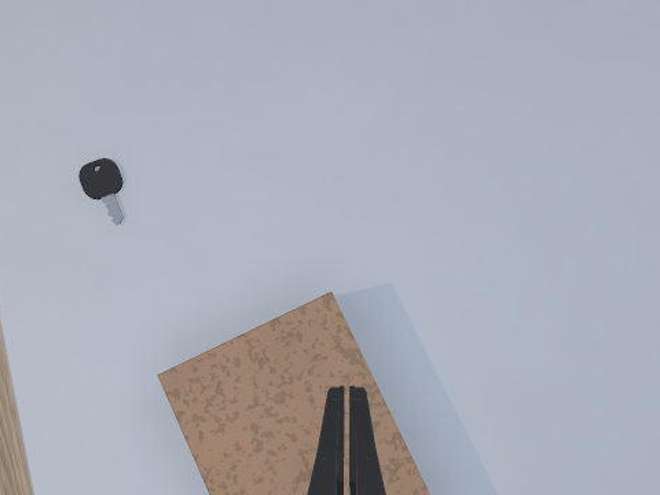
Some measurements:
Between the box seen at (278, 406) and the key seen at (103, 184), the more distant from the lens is the key.
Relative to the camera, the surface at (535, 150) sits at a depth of 41.5 cm.
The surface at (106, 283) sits 37.7 cm from the camera.
